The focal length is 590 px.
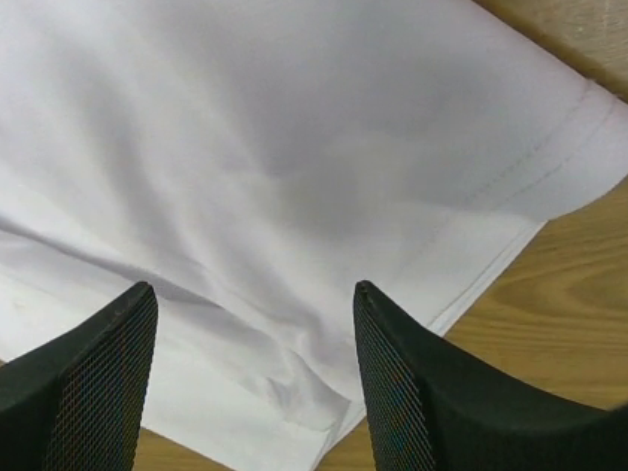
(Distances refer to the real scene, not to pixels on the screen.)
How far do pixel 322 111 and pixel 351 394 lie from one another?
11.6cm

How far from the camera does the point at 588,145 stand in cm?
14.2

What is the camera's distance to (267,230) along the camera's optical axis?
190 millimetres

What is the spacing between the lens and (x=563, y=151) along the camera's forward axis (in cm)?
14.6

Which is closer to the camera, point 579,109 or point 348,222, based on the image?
point 579,109

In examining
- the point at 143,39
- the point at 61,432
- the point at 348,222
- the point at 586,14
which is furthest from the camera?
the point at 348,222

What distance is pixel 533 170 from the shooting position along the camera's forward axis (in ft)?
0.503

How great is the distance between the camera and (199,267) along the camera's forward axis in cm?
20.3

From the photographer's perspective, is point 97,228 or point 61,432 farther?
point 97,228

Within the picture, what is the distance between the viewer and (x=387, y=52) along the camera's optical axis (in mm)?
144

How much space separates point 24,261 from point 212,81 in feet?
0.376

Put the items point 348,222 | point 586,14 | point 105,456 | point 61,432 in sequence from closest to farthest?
point 61,432, point 105,456, point 586,14, point 348,222

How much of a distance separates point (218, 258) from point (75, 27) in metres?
0.086

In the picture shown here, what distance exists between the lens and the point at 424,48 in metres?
0.142

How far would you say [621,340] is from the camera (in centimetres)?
18.6

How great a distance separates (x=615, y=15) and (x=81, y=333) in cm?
13.0

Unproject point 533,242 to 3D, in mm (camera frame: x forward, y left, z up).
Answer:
(171, -62, -2)

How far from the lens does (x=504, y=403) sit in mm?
77

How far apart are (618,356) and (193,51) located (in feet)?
0.521

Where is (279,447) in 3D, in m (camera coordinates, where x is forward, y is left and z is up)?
(0.260, 0.015, -0.094)

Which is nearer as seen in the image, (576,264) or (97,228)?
(576,264)

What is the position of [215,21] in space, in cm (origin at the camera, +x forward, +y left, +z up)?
(14.8, 2.6, 5.5)

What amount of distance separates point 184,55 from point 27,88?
56 millimetres
